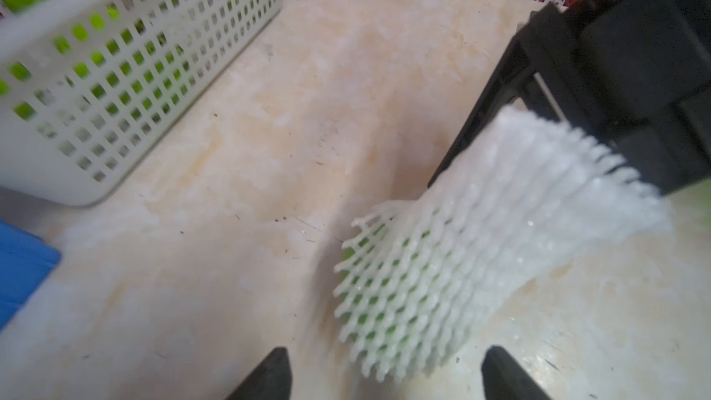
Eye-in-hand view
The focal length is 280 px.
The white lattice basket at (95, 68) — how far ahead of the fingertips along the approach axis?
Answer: 108 mm along the approach axis.
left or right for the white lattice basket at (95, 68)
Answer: Left, that's it.
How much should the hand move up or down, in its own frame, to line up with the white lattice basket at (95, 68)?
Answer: Move 80 mm up.
